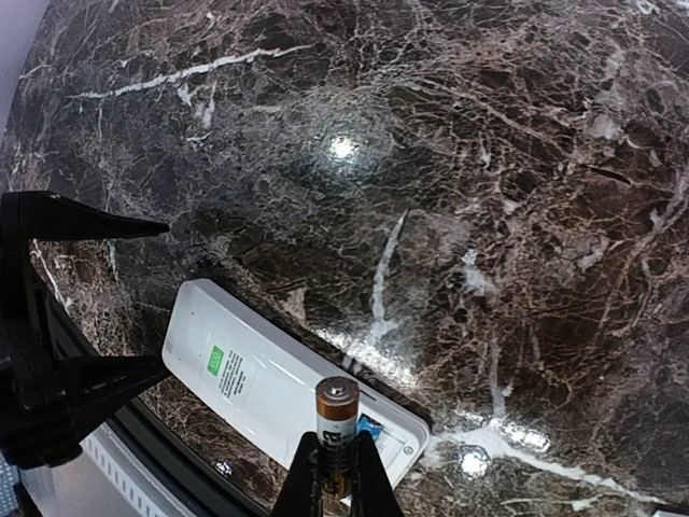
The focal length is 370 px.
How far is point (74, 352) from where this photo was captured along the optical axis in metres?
0.26

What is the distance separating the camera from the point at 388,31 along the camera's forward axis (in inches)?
5.68

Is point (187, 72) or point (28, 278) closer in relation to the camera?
point (28, 278)

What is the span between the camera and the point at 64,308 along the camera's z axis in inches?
10.63

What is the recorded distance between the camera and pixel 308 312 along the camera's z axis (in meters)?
0.16

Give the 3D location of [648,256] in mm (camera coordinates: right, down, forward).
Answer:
(118, -1, 104)

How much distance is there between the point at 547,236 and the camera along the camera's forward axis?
0.399 feet

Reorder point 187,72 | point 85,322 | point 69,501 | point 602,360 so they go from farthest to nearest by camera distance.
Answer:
point 69,501
point 85,322
point 187,72
point 602,360

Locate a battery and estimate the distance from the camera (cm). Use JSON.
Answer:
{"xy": [336, 415], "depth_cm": 8.0}

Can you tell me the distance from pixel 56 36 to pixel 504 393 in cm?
55.8

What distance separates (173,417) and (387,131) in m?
0.21

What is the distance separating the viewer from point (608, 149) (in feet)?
0.36

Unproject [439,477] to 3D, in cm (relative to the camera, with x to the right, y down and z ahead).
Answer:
(4.7, 9.6, 13.9)

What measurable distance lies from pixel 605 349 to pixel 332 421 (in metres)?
0.11

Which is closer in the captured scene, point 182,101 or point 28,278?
point 28,278

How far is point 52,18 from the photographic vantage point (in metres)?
0.33

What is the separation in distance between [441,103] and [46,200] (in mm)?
170

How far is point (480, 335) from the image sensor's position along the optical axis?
0.13 metres
